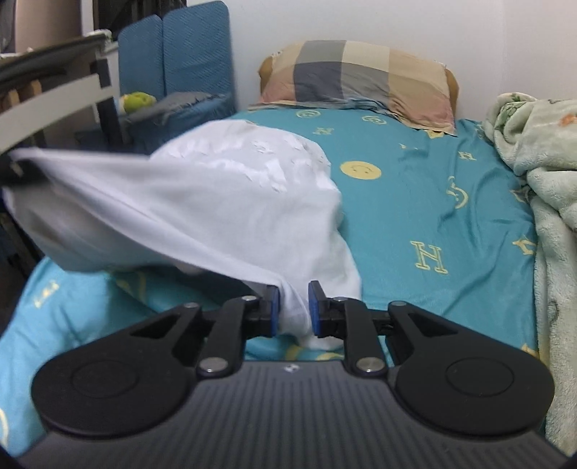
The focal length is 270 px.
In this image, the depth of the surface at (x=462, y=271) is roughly 256 millimeters.
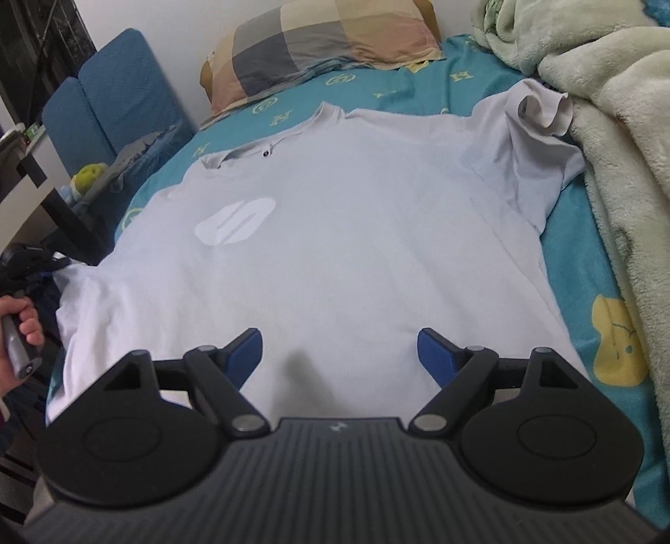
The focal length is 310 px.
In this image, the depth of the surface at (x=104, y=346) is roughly 239 millimeters.
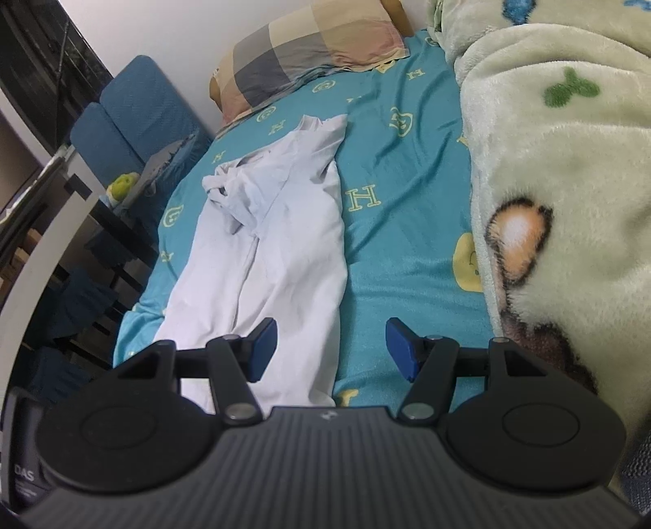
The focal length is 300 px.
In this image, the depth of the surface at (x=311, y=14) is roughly 814 millimeters.
